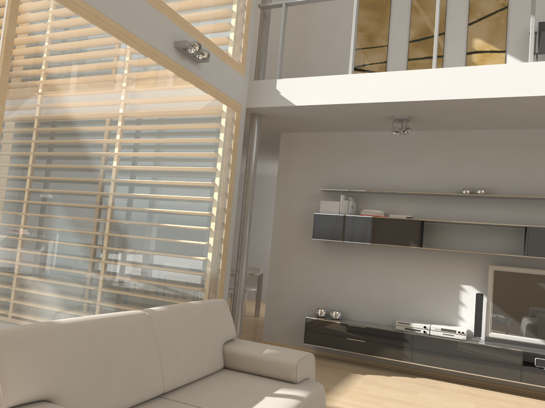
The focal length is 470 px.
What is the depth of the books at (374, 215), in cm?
536.4
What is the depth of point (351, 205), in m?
5.492
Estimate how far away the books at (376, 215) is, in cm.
536.1
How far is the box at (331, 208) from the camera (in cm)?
557.0
